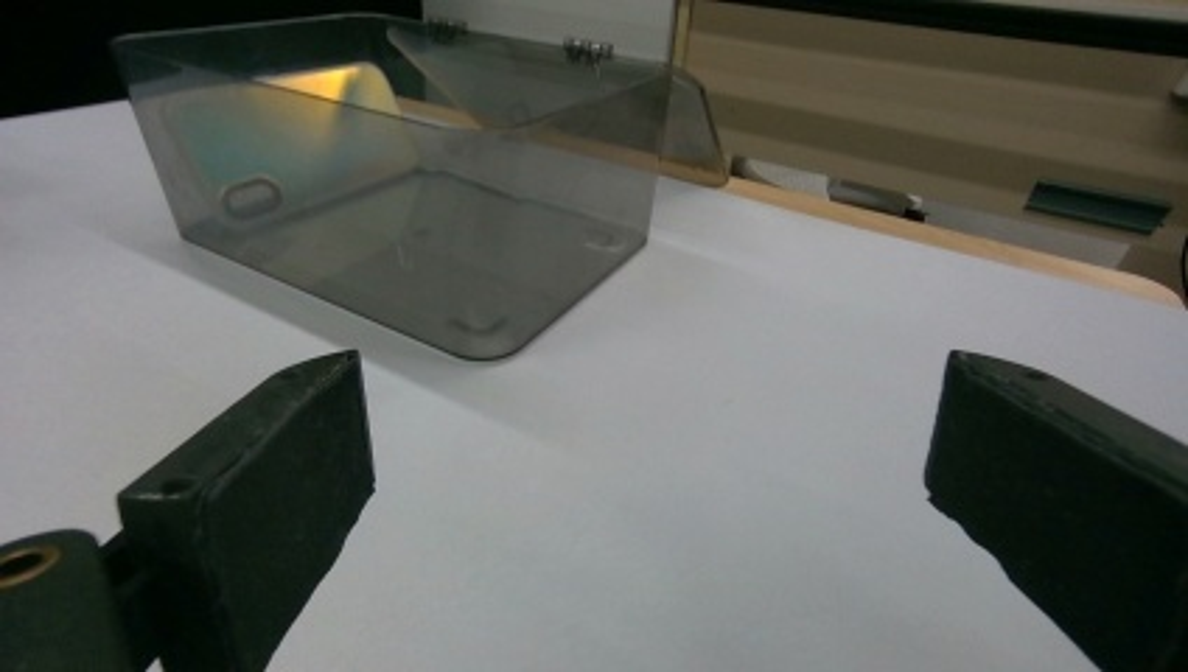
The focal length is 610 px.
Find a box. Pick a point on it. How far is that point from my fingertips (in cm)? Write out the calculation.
Where the fingertips would meet: at (641, 370), depth ~ 11.2 cm
Box: at (410, 161), depth ~ 21.5 cm
Forward = object depth - fingertip depth = 21.5 - 11.2 = 10.3 cm
Right of the fingertips ~ -7.3 cm
Down from the fingertips ~ -6.8 cm
Straight-line distance = sqrt(forward**2 + right**2 + down**2) = sqrt(10.3**2 + (-7.3)**2 + (-6.8)**2) = 14.3 cm
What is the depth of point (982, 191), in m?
1.242
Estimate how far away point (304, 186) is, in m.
0.251
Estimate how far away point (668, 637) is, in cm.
16.4
